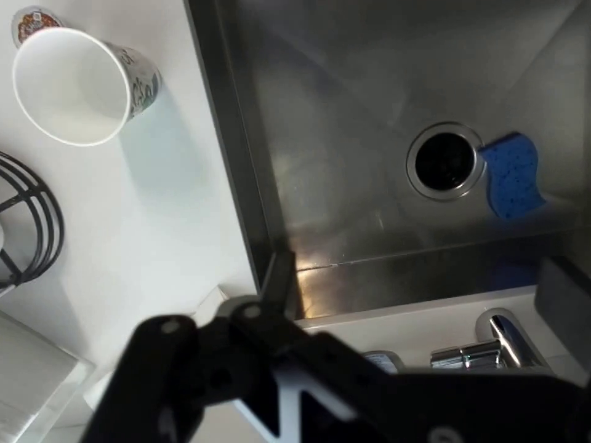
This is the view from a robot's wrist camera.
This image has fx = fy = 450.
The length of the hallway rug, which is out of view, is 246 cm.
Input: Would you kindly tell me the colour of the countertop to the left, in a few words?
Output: Mostly white
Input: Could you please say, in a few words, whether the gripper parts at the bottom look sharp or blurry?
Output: Somewhat blurry
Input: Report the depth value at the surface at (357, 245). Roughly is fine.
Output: It's roughly 704 mm from the lens.
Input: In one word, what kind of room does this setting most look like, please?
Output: Kitchen
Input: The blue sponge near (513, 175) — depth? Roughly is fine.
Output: The camera is 630 mm from the blue sponge near (513, 175).
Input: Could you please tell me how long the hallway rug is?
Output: The hallway rug is 246 cm long.
